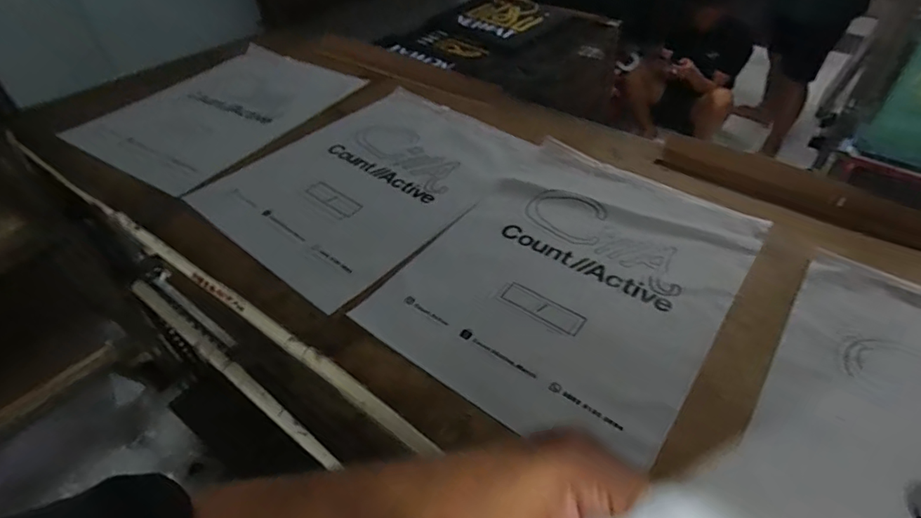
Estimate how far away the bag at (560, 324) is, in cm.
48.3
